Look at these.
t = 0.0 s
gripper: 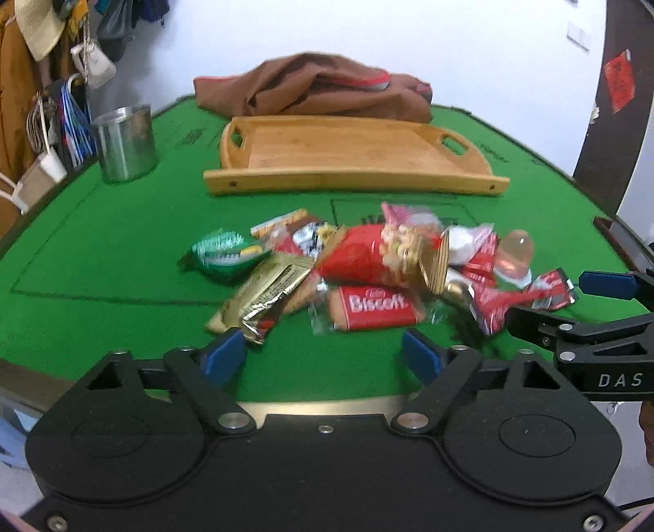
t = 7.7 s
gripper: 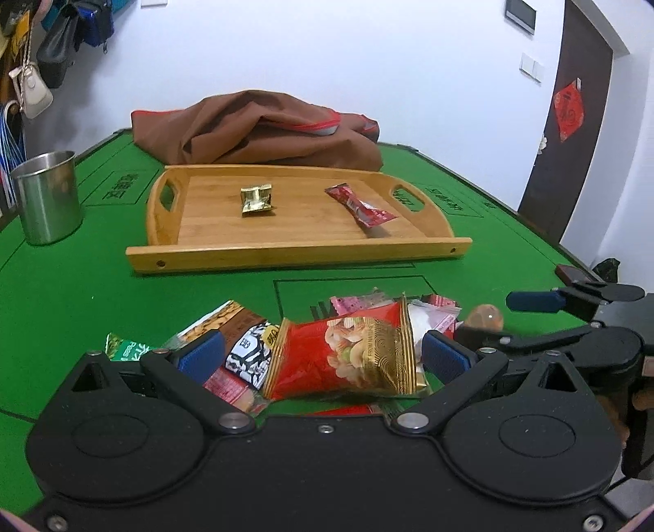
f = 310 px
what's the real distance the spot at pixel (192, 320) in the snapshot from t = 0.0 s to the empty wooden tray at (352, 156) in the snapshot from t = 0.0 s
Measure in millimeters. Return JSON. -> {"estimate_mm": 301}
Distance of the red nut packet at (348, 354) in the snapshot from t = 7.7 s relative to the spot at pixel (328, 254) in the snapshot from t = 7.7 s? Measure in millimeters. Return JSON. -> {"estimate_mm": 147}
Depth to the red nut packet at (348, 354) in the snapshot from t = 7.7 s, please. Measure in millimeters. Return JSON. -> {"estimate_mm": 153}
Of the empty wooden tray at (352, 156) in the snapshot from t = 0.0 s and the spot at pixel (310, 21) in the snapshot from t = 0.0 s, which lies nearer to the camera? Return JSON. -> {"estimate": "empty wooden tray at (352, 156) in the snapshot from t = 0.0 s"}
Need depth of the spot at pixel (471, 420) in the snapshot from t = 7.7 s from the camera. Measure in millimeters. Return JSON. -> {"estimate_mm": 55}
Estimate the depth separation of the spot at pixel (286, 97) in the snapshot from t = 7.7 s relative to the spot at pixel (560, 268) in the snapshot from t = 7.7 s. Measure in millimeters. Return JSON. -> {"estimate_mm": 105}
